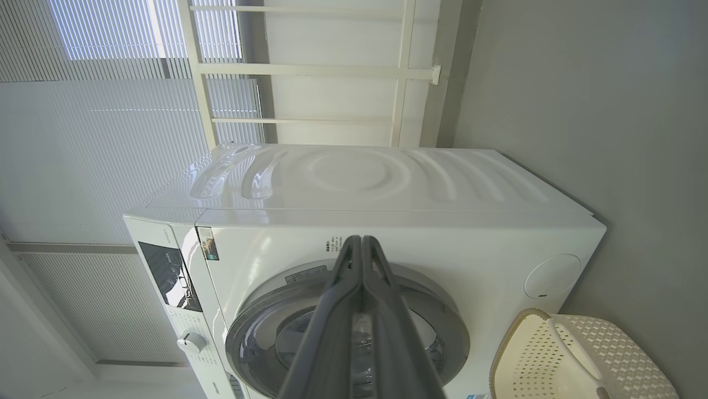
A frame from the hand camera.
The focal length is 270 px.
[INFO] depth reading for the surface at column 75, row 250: 146.9 centimetres
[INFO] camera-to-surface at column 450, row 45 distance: 89.5 centimetres
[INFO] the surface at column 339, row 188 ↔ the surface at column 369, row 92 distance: 68.5 centimetres
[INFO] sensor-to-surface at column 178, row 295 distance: 50.5 centimetres
